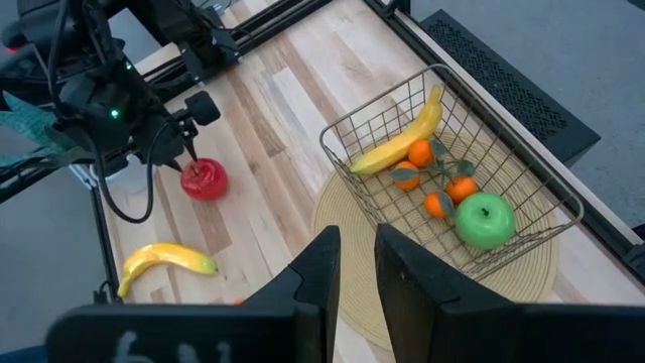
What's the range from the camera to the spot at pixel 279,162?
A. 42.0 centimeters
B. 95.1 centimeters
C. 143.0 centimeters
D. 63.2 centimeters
D
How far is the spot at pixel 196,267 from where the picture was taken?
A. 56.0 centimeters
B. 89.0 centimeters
A
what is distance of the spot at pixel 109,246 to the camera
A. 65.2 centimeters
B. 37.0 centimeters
A
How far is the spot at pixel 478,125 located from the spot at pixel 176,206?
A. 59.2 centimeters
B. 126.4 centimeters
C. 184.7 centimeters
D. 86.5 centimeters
A
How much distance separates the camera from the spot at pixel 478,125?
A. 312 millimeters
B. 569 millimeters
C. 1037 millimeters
B
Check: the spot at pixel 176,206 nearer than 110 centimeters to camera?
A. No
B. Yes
B
